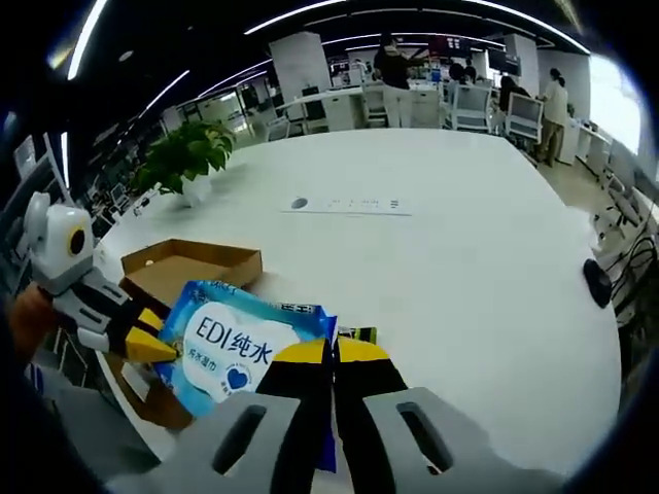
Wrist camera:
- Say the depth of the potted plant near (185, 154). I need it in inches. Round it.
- 21 inches.
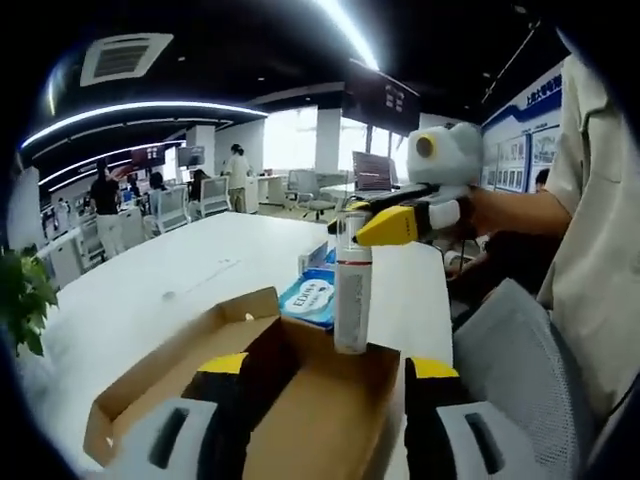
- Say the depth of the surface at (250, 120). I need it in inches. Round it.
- 171 inches.
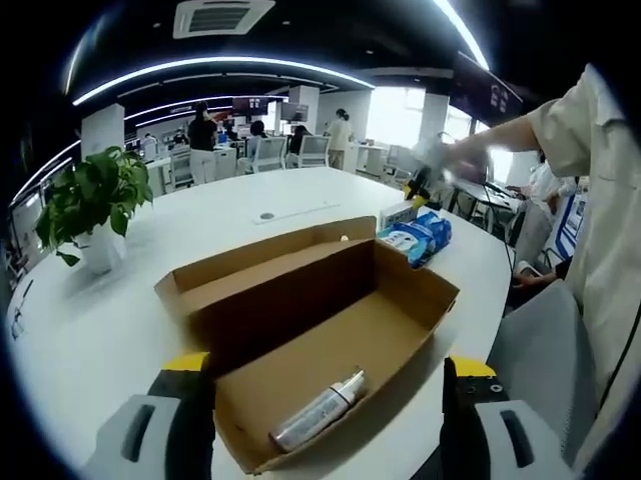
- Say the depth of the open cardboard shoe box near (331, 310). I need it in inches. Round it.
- 12 inches.
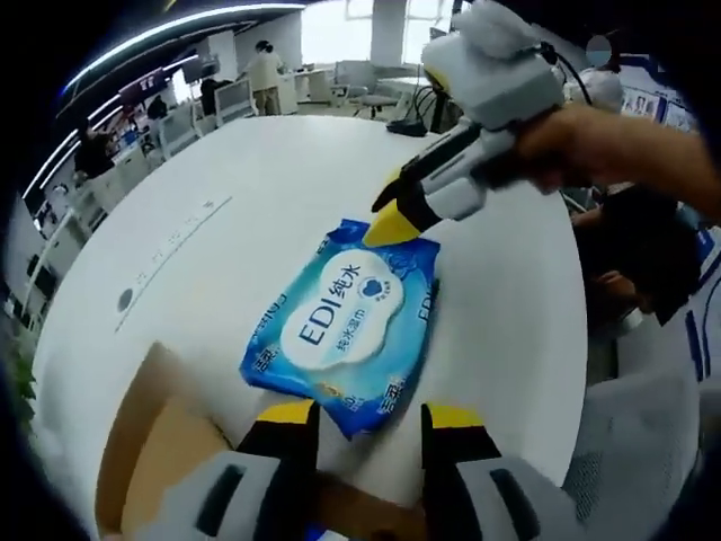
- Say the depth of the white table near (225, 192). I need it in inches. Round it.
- 13 inches.
